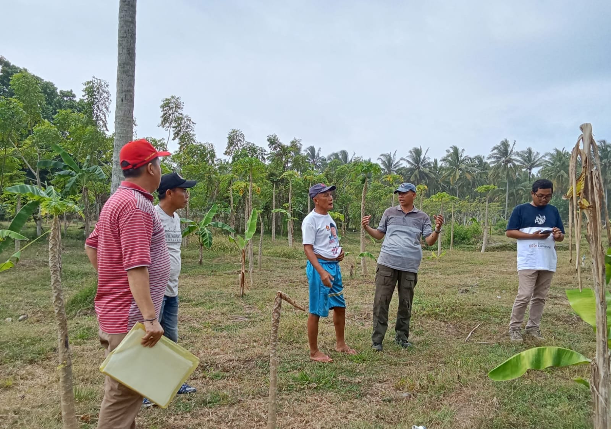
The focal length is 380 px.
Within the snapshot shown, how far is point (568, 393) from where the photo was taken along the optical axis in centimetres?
279

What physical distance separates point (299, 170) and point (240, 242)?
1655 centimetres

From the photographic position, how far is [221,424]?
2.61m

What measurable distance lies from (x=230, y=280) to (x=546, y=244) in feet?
21.9

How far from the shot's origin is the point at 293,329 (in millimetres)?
4664

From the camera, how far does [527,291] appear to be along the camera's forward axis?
13.8 ft

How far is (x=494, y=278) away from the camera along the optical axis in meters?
9.16

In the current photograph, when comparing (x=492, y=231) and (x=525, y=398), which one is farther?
(x=492, y=231)

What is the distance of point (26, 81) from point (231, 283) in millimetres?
8084

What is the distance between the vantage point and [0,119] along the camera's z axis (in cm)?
957

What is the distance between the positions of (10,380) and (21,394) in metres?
0.40

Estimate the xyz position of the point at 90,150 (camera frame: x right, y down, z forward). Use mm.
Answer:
(-7249, -2171, 12797)

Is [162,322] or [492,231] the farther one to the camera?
[492,231]

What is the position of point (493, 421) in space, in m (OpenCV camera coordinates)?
(1.22, 1.35, 2.46)

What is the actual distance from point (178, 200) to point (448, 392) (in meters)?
2.57

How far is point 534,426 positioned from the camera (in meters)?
2.40

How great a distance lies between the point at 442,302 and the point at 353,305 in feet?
4.65

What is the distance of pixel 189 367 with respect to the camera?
1.96 m

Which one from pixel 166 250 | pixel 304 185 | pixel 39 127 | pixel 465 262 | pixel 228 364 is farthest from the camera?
pixel 304 185

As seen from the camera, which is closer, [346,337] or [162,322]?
[162,322]

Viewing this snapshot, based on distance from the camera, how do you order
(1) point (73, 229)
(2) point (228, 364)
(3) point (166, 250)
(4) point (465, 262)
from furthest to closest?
1. (1) point (73, 229)
2. (4) point (465, 262)
3. (2) point (228, 364)
4. (3) point (166, 250)

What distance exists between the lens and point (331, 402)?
9.52 feet

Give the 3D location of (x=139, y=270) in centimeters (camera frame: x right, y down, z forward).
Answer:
(-79, 27, 180)
